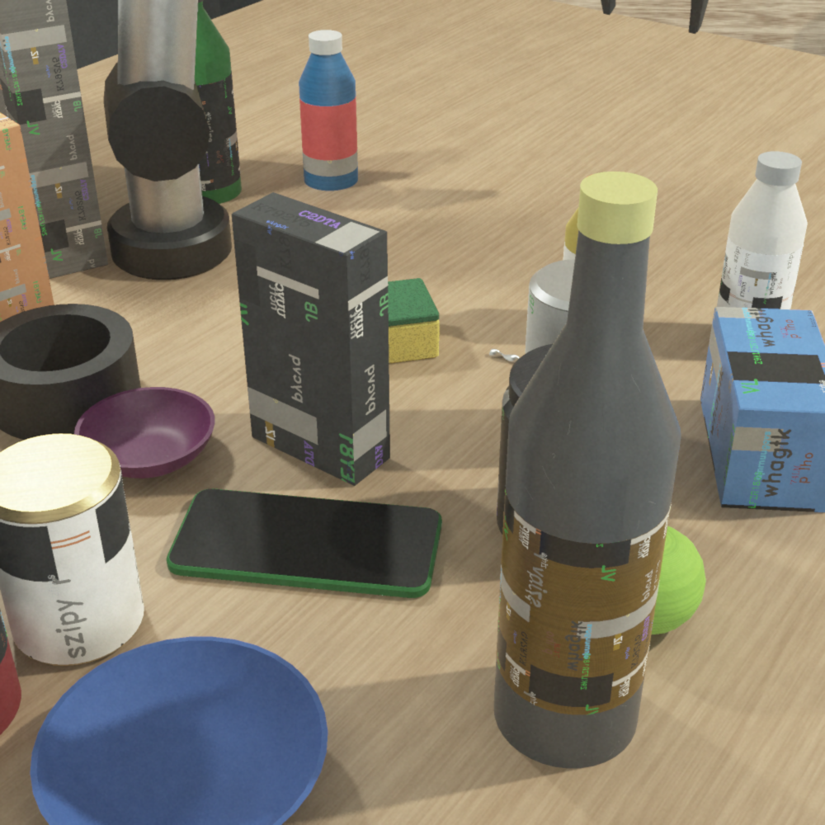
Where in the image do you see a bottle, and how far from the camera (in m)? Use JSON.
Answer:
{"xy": [587, 502], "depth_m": 0.531}

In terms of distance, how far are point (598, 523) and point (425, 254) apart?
58.0 cm

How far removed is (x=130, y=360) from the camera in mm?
874

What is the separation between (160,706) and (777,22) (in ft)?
11.131

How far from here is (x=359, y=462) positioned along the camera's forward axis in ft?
2.660

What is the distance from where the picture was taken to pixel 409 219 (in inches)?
44.80

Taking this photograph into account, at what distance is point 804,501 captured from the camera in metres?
0.791

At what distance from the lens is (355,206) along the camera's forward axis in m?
1.161

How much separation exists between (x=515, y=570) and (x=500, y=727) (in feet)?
0.374

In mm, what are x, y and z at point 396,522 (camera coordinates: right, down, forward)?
(-10, 68, 775)

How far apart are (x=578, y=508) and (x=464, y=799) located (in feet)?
0.577

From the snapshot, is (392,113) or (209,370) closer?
(209,370)

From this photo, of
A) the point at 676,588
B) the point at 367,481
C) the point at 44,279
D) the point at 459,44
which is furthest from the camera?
the point at 459,44

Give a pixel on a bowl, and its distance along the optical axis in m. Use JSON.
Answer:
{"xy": [181, 738], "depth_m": 0.641}

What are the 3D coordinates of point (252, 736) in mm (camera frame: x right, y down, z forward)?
(-83, 167, 642)

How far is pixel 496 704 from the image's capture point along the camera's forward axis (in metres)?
0.650

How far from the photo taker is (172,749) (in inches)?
25.01

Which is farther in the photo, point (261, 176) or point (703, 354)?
point (261, 176)

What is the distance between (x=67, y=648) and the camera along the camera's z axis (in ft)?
2.214
